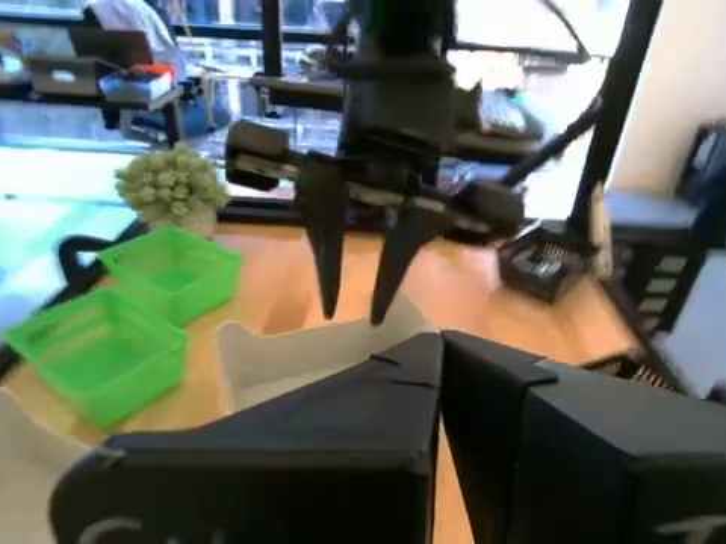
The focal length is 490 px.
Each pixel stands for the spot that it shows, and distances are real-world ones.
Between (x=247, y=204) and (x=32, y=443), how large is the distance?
1.990 ft

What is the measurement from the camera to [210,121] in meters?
3.243

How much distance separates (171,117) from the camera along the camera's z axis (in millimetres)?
2901

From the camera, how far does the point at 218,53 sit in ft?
10.459

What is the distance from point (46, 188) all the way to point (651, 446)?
3.802 m

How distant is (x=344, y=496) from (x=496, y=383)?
3.9 centimetres

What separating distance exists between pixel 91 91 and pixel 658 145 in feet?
10.360

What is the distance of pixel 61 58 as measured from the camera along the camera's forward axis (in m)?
2.306

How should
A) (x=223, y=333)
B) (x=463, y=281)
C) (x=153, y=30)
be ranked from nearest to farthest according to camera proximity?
(x=223, y=333)
(x=463, y=281)
(x=153, y=30)

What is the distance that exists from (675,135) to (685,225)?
97.39 inches

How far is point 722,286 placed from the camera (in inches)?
99.60

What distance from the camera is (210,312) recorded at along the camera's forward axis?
70.0 cm

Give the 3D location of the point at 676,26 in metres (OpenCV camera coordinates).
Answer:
(1.741, -1.364, 2.606)

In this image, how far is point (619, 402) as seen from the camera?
5.9cm

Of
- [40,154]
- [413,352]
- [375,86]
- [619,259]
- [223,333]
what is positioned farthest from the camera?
[40,154]

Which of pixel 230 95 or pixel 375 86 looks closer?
pixel 375 86

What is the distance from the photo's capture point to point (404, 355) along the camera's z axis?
8.4 cm

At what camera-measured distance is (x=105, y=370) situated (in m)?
0.589

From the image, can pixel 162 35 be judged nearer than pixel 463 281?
No

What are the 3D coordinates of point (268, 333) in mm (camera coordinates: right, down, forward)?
(-124, 81, 656)

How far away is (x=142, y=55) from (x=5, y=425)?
2.615 metres

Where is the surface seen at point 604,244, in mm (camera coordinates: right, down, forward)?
(412, -48, 810)

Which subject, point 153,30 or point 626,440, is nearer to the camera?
point 626,440
